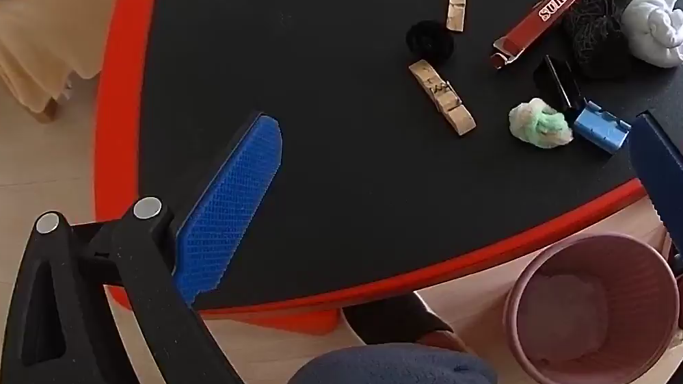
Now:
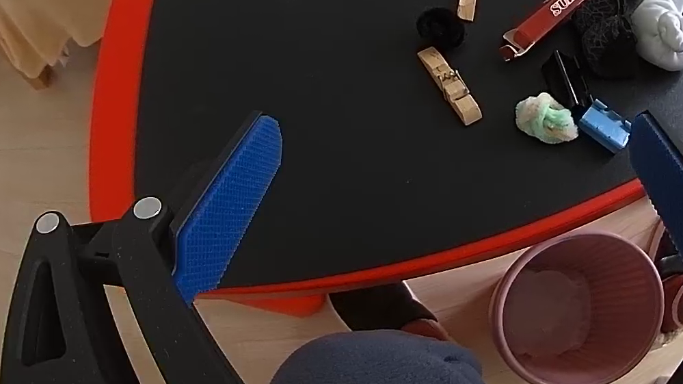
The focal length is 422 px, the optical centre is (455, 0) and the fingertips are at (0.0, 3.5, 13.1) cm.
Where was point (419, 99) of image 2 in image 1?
[412, 112]
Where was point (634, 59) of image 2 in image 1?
[626, 59]
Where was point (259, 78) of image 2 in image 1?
[255, 96]
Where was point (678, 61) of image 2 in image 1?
[671, 58]
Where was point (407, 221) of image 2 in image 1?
[407, 232]
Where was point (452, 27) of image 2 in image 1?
[442, 39]
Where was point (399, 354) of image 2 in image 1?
[402, 366]
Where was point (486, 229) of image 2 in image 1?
[485, 238]
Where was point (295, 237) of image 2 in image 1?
[297, 252]
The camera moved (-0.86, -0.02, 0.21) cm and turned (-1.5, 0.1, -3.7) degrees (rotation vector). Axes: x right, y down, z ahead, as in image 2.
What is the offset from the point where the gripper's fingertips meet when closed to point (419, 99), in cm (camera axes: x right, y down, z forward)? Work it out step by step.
Same point in image 1: (412, 112)
Lens distortion: too large to triangulate
Depth ≈ 25.0 cm
Right of the camera = (x − centre x) × depth ÷ focal length = (419 − 455) × 25.0 ÷ 422 = -2.1 cm
Down from the camera = (y − centre y) × depth ÷ focal length = (99 − 0) × 25.0 ÷ 422 = 5.9 cm
From the fingertips = (right, down, depth) − fingertips = (-2.1, 5.9, 25.0) − (0.0, 3.5, 13.1) = (-2.1, 2.4, 11.9) cm
Would closing now pinch that exact spot? no
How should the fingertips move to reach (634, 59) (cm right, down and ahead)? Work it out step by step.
Same point in image 1: (626, 59)
Lens distortion: too large to triangulate
Depth ≈ 26.2 cm
Right of the camera ≈ 12.0 cm
Down from the camera ≈ 3.9 cm
From the fingertips = (right, down, depth) − fingertips = (12.0, 3.9, 26.2) − (0.0, 3.5, 13.1) = (12.0, 0.4, 13.1) cm
Would closing now pinch that exact spot? no
